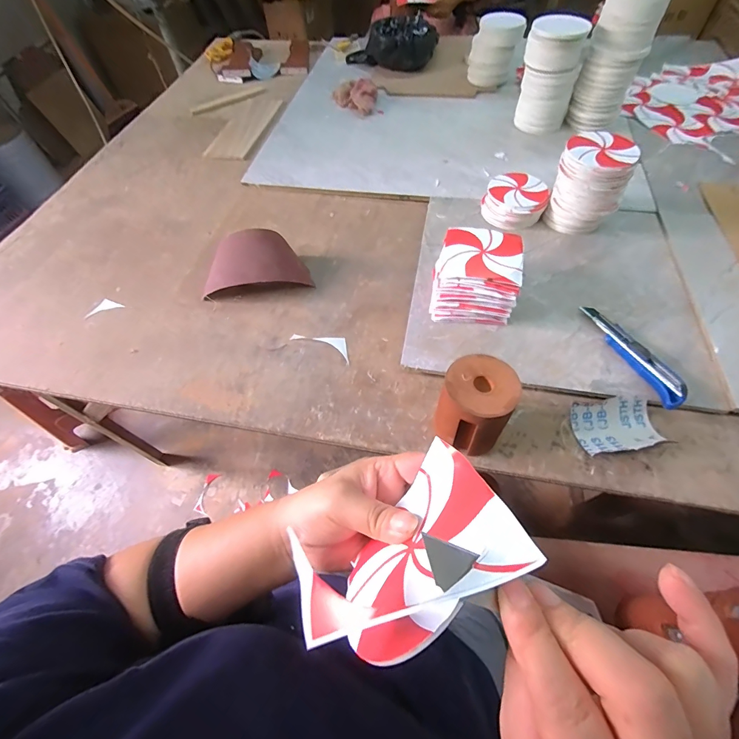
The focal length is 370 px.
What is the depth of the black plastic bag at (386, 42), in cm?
100.7
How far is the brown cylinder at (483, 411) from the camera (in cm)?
41.7
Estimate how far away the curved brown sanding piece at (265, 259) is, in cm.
59.8
